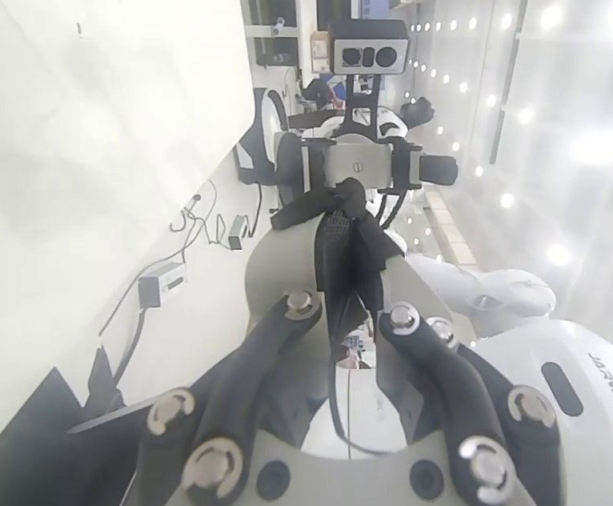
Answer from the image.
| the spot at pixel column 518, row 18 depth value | 4.6 meters. |
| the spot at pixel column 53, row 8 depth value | 0.3 meters. |
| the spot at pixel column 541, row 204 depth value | 4.3 meters. |
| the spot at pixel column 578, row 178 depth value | 3.7 meters. |
